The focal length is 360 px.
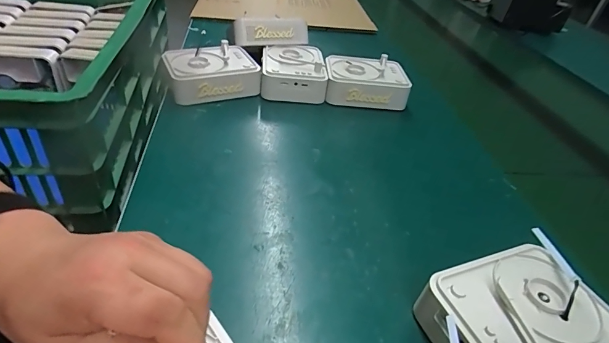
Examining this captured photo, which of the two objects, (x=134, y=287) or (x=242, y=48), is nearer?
(x=134, y=287)

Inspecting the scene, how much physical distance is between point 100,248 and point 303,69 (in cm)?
40.8

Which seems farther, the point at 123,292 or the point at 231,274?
the point at 231,274

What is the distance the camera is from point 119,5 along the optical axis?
0.830 m

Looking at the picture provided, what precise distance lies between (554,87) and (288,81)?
69.9cm

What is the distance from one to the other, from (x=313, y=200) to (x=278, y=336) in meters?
0.155

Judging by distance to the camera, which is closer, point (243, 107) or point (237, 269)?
point (237, 269)

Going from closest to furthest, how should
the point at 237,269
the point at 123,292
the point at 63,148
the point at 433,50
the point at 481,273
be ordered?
the point at 123,292 < the point at 481,273 < the point at 237,269 < the point at 63,148 < the point at 433,50

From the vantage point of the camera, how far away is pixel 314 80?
1.728 ft

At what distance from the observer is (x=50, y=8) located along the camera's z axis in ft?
2.607

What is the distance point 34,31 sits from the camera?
0.706 meters

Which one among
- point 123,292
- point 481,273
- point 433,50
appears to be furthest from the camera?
point 433,50

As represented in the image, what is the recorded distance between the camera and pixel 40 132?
362 millimetres

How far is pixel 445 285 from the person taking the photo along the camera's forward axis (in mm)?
269

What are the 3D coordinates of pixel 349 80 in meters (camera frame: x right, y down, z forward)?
(0.067, -0.136, 0.540)

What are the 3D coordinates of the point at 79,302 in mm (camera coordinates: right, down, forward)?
(-107, 62, 172)

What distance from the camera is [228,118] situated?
0.509 m

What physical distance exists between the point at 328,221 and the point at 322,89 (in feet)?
0.794

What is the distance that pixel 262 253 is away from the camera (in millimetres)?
326

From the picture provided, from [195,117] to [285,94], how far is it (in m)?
0.133

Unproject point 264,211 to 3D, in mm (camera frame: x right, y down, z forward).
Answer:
(-40, 40, 366)

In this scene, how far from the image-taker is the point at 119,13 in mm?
808

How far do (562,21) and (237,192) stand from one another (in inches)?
41.12
